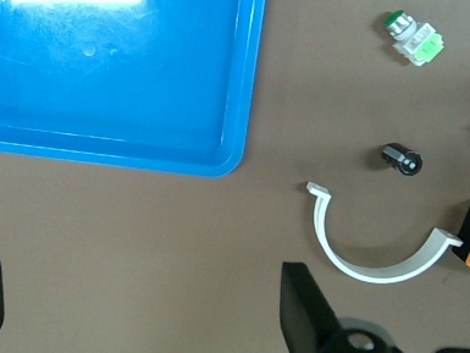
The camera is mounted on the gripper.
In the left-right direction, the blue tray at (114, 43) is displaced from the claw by 2.3 inches left.
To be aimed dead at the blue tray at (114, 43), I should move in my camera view up.
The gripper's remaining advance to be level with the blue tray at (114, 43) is 16.2 inches.
